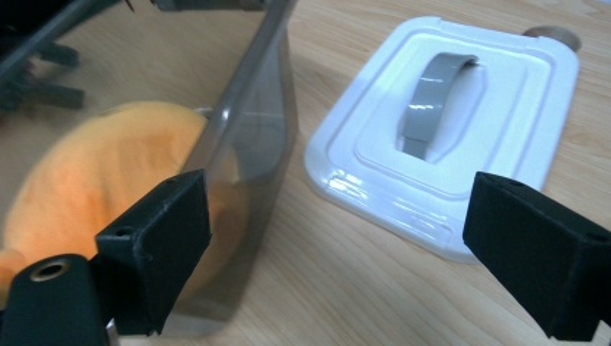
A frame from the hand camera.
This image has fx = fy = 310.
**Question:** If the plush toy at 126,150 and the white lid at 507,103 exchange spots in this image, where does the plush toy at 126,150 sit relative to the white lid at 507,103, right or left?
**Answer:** right

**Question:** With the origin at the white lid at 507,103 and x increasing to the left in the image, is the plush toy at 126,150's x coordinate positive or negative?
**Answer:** positive

